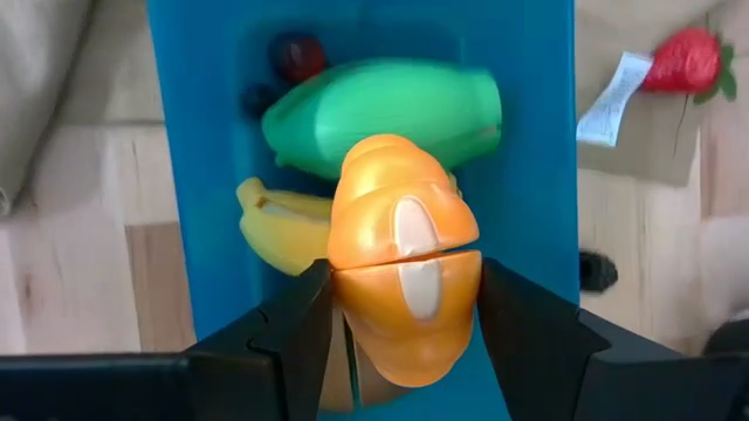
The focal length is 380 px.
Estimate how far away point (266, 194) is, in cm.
15.5
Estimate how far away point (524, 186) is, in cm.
14.6
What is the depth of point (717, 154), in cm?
22.2
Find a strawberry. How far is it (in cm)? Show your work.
Pixel: (691, 70)
Endpoints: (688, 92), (704, 29)
Apparent size = sqrt((704 - 688)^2 + (92 - 29)^2) = 65 px
Actual size: about 3.0 cm
Depth = focal length * actual size / apparent size = 380 * 3.0 / 65 = 17.5 cm
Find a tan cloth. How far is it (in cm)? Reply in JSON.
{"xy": [623, 25], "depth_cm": 19.5}
